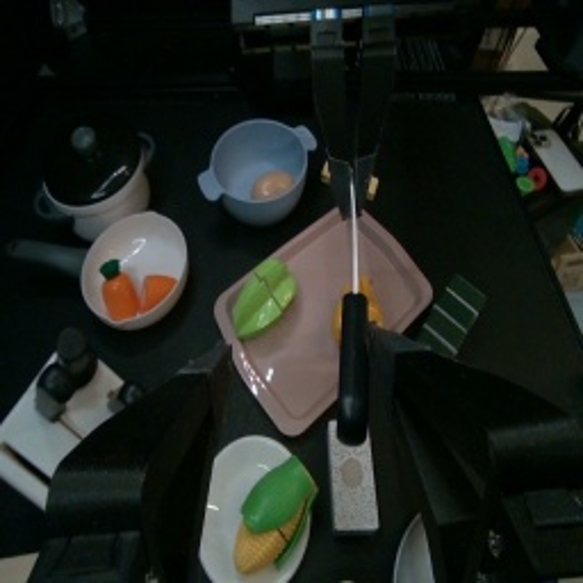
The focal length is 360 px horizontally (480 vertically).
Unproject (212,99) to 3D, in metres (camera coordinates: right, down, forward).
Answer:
(-0.125, -0.231, 0.559)

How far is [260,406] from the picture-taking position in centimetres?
34.2

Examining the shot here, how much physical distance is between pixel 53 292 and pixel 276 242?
257 millimetres

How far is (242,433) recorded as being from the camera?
331 millimetres

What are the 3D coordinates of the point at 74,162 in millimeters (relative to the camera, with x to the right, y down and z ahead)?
(-244, -110, 395)

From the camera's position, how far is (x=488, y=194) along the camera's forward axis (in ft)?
1.531

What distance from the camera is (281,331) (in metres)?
0.375

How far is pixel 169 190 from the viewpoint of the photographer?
0.470m

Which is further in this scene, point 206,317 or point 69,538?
point 206,317

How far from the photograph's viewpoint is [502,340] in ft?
1.221

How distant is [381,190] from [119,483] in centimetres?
44.7

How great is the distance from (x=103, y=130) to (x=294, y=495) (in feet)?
1.213

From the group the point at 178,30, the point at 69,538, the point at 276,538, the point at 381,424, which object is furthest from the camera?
the point at 178,30

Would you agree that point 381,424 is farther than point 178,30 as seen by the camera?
No

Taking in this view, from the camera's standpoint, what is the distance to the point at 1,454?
0.205m

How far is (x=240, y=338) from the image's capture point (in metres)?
0.364

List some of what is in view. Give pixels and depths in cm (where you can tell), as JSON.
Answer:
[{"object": "edge-on cleaver", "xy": [354, 374]}, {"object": "blue bowl", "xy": [263, 165], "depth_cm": 47.3}]

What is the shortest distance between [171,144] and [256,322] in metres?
0.277
